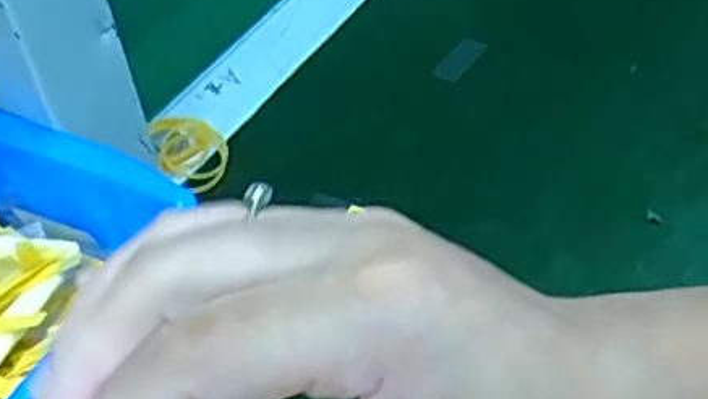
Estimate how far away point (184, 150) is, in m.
0.413
